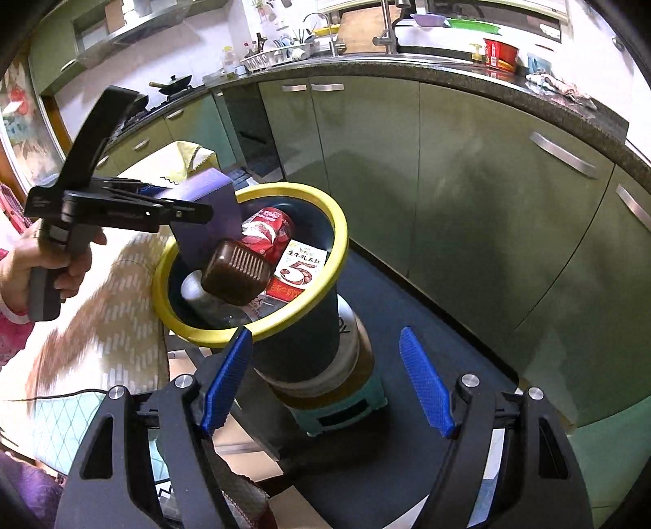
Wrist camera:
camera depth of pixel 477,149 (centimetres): 37.0
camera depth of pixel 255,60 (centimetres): 110.9
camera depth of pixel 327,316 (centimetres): 28.4
